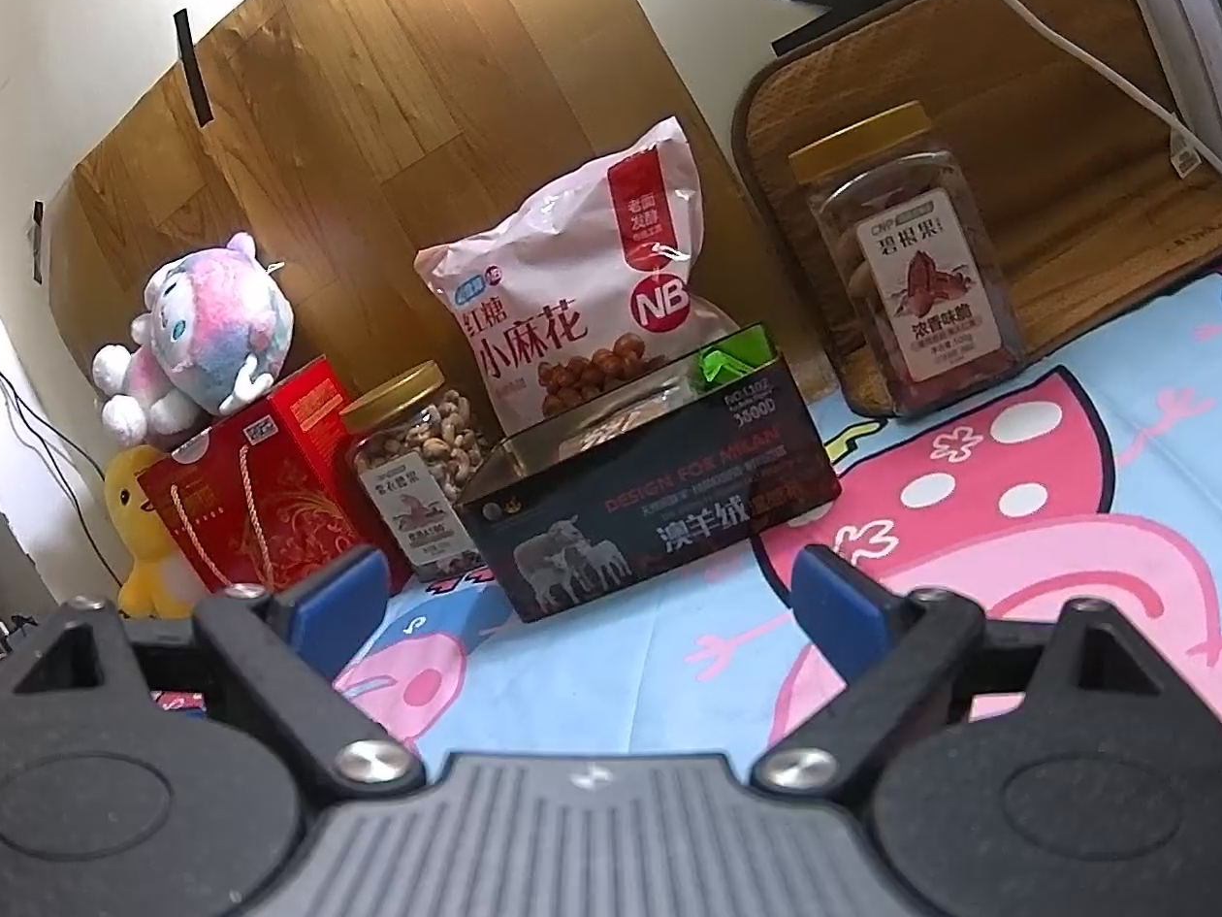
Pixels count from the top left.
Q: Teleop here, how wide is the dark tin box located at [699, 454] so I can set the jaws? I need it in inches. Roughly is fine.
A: 8
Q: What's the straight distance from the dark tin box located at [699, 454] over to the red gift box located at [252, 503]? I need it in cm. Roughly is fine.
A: 38
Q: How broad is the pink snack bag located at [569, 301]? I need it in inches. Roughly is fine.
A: 8
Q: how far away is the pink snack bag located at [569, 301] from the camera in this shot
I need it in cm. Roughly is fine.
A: 53
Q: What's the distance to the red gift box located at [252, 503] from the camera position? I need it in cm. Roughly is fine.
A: 55
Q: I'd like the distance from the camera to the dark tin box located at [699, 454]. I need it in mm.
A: 376
